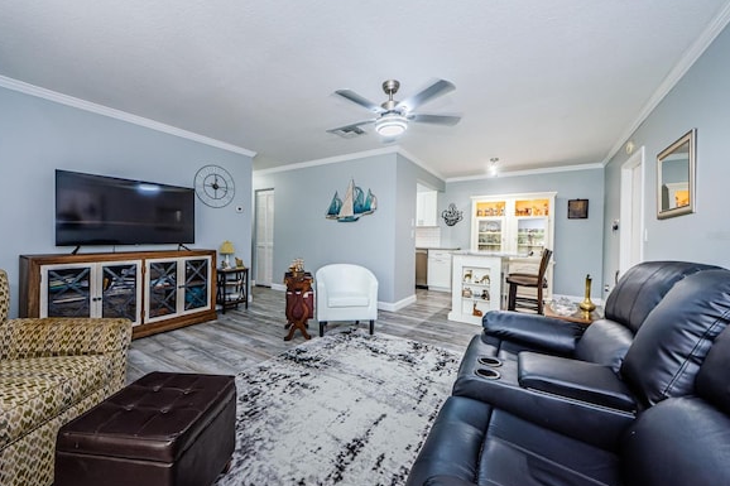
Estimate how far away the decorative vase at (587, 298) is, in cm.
240.8
